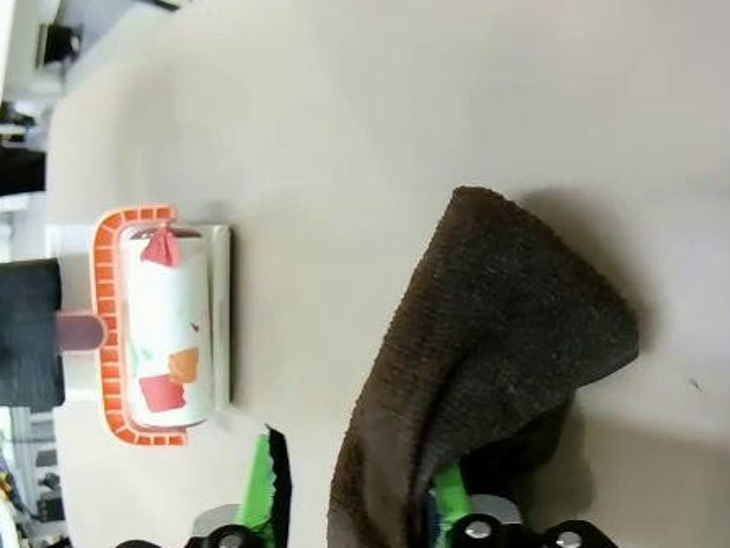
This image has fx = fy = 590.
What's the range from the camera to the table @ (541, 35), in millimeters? The depth is 188 mm.
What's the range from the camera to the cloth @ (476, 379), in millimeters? Around 132 mm.
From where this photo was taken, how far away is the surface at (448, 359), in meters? 0.129 m.
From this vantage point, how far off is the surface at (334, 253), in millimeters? Roughly 270 mm from the viewpoint.
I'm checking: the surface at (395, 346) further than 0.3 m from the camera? No.
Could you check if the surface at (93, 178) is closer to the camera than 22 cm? No.
